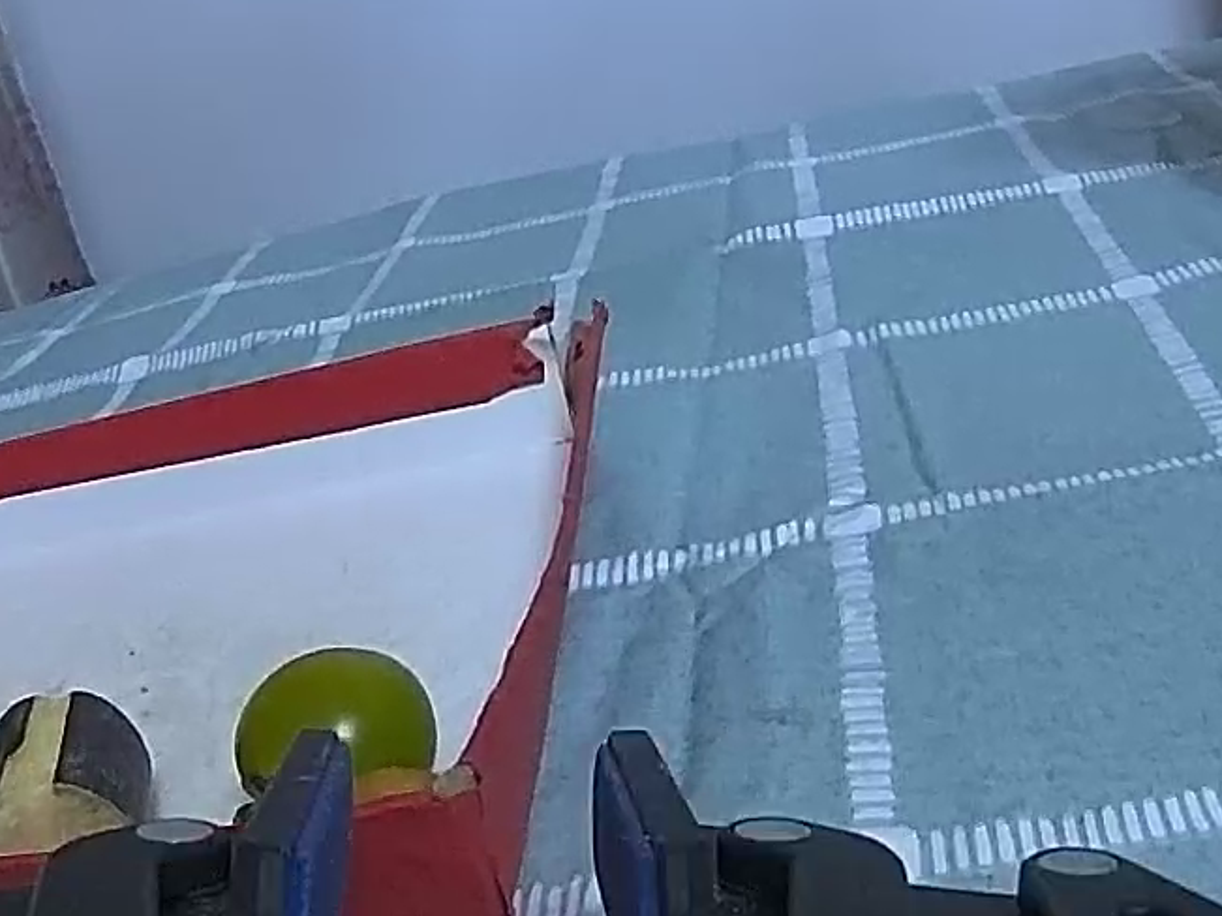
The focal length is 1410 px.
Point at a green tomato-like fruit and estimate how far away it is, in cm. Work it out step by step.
Pixel: (316, 682)
Opposite edges: (237, 729), (433, 704)
Size in the image = sqrt((433 - 237)^2 + (729 - 704)^2) = 198 px
Real size: about 3.4 cm
Distance from the camera = focal length * real size / size in the image = 1410 * 3.4 / 198 = 24.2 cm
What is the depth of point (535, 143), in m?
1.194
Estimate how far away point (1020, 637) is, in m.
0.245
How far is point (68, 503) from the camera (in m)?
0.404
